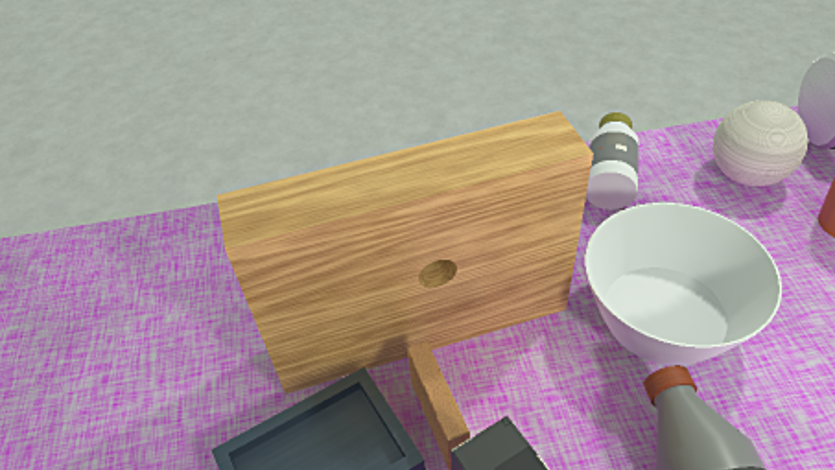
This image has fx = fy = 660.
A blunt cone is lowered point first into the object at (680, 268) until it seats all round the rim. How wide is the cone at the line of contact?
~127 millimetres
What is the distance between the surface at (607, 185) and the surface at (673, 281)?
~97 millimetres
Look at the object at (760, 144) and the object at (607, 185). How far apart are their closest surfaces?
~61 millimetres
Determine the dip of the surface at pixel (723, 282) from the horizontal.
~67 degrees
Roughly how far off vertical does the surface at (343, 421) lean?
~90 degrees
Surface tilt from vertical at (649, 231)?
~20 degrees
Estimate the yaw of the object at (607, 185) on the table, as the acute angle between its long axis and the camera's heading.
~18 degrees
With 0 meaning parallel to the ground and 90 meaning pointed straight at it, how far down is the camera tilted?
~47 degrees
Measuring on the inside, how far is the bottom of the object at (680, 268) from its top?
~52 millimetres
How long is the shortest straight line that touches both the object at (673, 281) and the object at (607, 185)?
~49 millimetres
